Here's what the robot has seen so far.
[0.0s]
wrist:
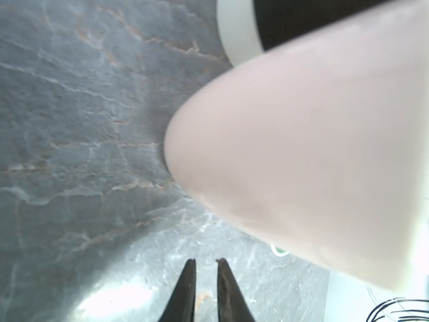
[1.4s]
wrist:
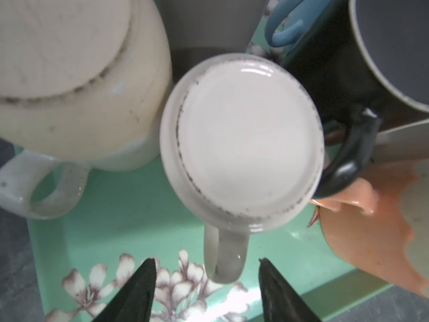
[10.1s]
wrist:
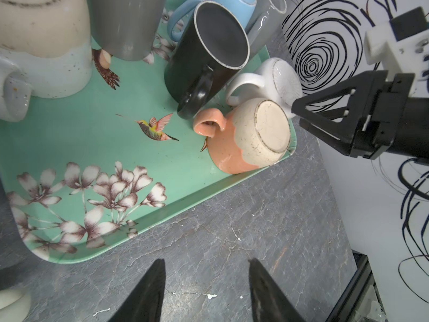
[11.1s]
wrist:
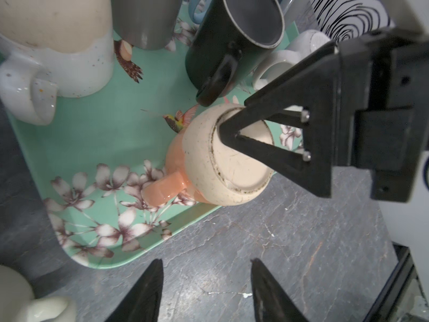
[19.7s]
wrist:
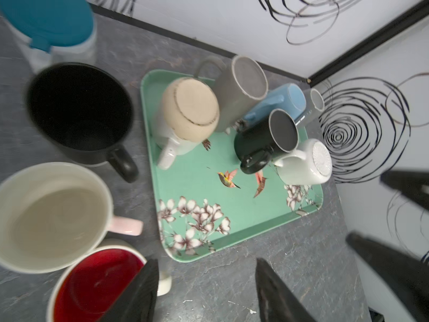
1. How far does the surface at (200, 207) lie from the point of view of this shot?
0.316 meters
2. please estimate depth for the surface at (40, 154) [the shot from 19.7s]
0.221 meters
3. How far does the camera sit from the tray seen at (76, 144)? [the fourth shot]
0.172 meters
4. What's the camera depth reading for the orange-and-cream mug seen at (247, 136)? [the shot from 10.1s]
0.220 meters
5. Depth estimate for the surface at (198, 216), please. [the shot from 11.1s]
0.207 meters
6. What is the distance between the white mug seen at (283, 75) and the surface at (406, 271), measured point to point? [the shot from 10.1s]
0.552 meters
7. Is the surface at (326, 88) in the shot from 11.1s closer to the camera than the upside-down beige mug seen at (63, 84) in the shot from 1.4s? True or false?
false
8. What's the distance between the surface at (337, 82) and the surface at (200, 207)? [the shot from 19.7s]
0.637 meters
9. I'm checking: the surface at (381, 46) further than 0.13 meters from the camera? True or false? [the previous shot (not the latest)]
false
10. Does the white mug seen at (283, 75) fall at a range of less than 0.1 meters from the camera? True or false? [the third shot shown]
false
